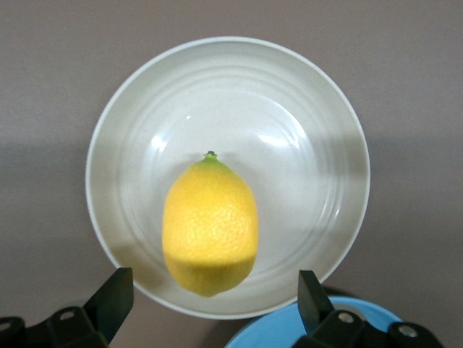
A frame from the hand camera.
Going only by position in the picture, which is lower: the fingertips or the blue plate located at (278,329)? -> the blue plate located at (278,329)
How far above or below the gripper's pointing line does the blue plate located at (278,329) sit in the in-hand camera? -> 7.1 centimeters down
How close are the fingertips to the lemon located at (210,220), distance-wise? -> 3.9 centimeters
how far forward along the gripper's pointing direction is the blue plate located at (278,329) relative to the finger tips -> 6.3 centimeters
